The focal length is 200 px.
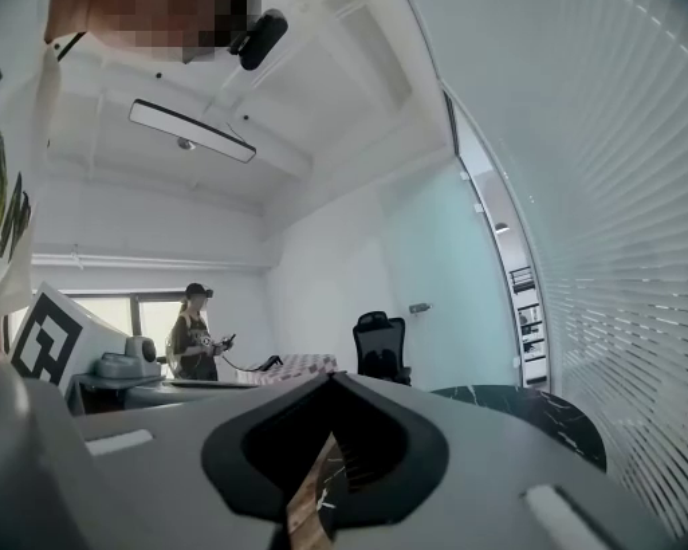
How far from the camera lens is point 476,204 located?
1.62 m

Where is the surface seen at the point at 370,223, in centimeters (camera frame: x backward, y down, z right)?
(-218.5, -56.7, 29.6)

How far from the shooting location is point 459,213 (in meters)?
1.70

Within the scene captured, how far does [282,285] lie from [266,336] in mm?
871

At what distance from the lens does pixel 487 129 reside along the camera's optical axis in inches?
28.24

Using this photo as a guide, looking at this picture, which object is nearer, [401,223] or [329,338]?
[401,223]

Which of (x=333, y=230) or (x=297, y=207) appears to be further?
(x=297, y=207)

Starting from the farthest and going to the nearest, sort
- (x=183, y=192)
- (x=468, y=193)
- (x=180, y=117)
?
(x=183, y=192) > (x=468, y=193) > (x=180, y=117)

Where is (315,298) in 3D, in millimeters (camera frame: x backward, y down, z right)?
(-2585, 304, -363)

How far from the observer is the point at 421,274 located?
6.165 ft

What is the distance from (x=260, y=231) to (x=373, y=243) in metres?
2.10

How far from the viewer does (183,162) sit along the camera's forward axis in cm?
199.9

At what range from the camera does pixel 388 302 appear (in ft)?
6.74

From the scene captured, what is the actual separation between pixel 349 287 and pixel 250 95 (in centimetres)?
239.8

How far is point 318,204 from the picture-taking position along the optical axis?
8.613 ft

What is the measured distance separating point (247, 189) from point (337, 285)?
2.15 m

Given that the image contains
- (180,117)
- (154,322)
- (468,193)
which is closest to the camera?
(180,117)

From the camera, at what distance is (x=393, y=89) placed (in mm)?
1912

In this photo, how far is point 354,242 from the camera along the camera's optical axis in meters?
2.29

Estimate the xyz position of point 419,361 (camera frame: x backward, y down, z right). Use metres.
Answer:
(-1.848, 0.846, 0.740)

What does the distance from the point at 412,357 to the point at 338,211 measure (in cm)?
184.8

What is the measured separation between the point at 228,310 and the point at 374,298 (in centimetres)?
207.2

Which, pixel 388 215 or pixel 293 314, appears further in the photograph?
pixel 293 314
